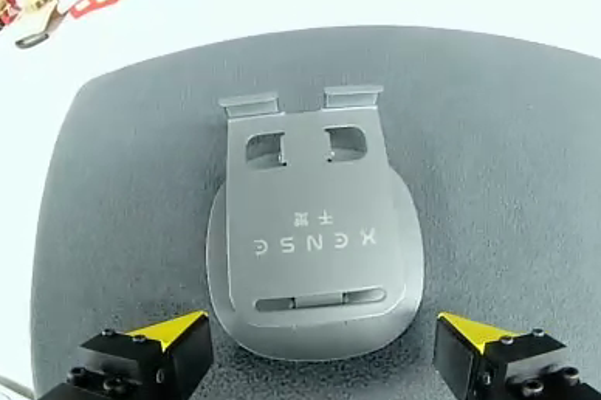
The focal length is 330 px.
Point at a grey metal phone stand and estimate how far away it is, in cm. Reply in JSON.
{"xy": [313, 244], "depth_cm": 10.4}
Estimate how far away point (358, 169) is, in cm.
11.2
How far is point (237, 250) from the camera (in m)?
0.10
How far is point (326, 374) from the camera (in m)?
0.11
